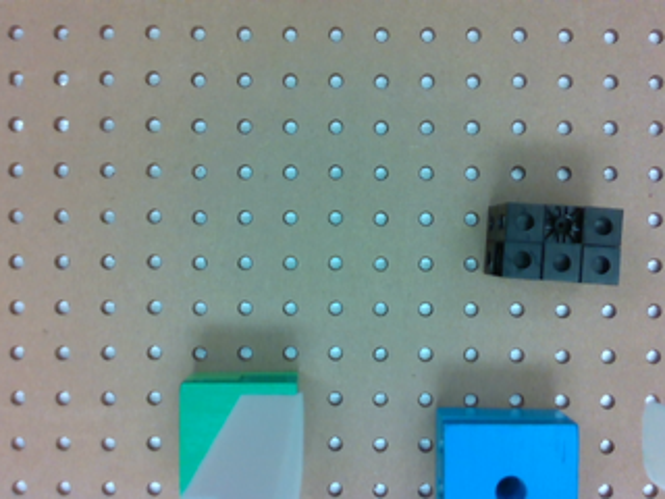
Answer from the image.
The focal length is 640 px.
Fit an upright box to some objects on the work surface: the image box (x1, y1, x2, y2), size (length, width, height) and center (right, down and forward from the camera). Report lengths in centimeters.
- black cube block: [488, 204, 544, 243], [2.2, 2.0, 3.8], [9.5, -1.3, 33.8] cm

